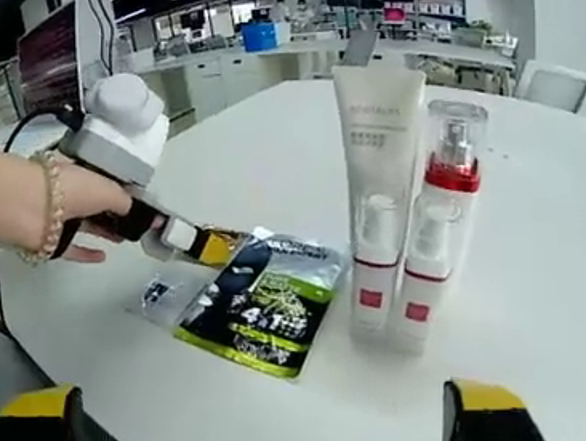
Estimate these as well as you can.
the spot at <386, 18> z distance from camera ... 4.07 m
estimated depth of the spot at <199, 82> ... 2.79 m
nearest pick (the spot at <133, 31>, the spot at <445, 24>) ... the spot at <445, 24>
